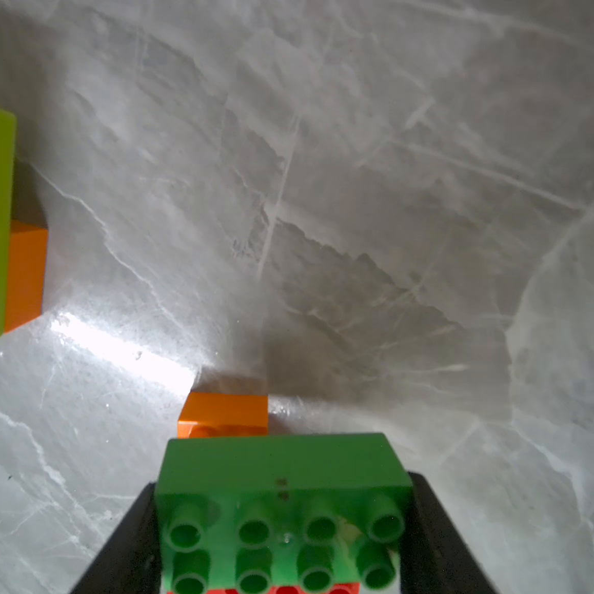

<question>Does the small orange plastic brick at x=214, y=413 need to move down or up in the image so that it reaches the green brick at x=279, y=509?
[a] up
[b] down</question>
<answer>b</answer>
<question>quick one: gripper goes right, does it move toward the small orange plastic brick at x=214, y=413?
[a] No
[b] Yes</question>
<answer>a</answer>
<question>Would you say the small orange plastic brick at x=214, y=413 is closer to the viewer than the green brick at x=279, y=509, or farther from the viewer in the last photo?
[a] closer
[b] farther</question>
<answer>b</answer>
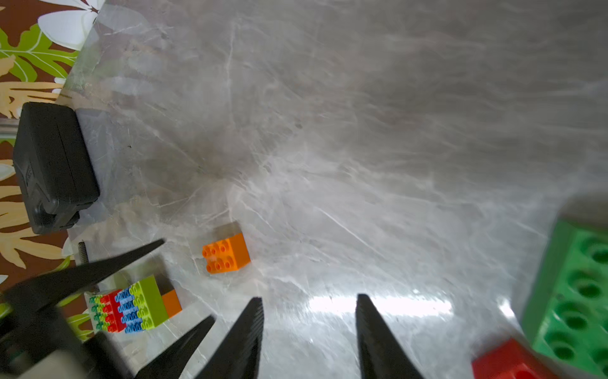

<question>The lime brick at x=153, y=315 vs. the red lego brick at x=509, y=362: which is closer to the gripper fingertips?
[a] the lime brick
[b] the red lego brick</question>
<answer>b</answer>
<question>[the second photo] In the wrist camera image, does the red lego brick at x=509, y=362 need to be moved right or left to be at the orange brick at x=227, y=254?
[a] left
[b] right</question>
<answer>a</answer>
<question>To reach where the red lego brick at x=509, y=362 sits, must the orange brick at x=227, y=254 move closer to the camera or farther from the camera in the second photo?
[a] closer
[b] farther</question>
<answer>a</answer>
